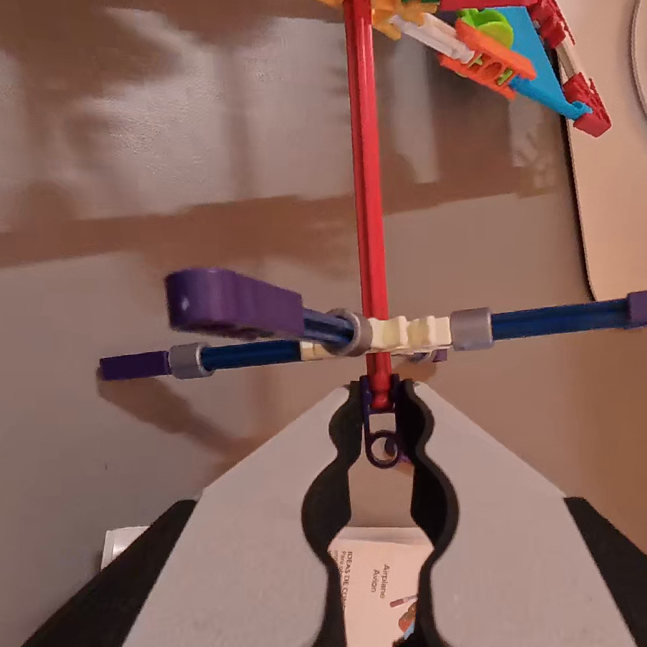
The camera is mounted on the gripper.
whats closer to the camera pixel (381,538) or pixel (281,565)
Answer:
Pixel (281,565).
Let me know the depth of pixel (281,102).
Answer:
Approximately 207 mm.
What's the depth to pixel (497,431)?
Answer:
Approximately 227 mm.
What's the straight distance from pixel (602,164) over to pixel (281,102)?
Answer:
Approximately 147 mm.
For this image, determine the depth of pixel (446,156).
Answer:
Approximately 231 mm.
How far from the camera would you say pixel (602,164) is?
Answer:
Approximately 263 mm.
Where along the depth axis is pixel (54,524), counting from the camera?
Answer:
Approximately 161 mm.
